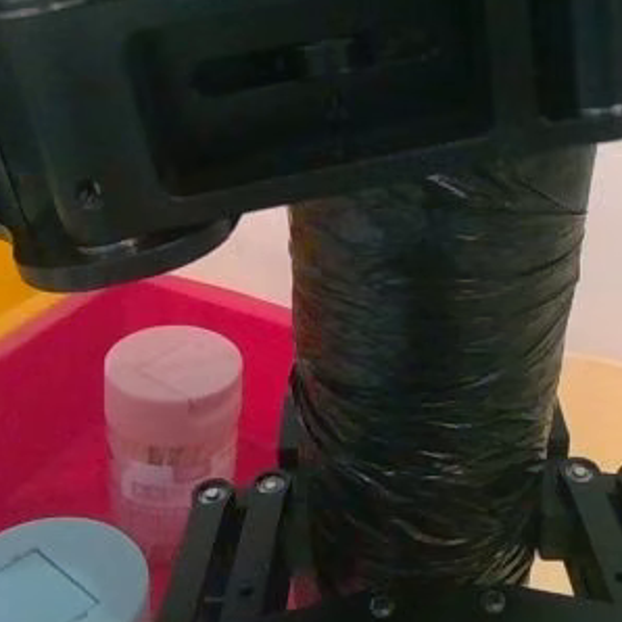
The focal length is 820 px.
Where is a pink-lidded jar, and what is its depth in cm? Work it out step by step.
Location: (172, 376)
Endpoints: (109, 444), (234, 444)
Size in the image = 234 - 109 = 125 px
Physical size ~ 4.4 cm
Depth = focal length * physical size / size in the image = 820 * 4.4 / 125 = 28.9 cm
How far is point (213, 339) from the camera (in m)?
0.314
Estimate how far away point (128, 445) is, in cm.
29.0
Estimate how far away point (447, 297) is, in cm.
11.7
